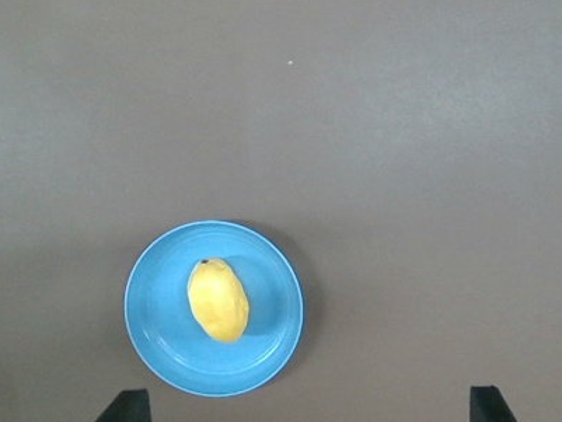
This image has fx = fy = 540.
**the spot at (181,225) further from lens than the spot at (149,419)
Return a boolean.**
true

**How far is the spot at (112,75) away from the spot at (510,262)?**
48.6 centimeters

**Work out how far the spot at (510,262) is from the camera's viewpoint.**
57.5 centimeters

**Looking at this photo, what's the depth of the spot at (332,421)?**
62.2 centimeters

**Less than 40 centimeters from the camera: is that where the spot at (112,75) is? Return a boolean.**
false

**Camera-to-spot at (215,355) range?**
62.6 centimeters

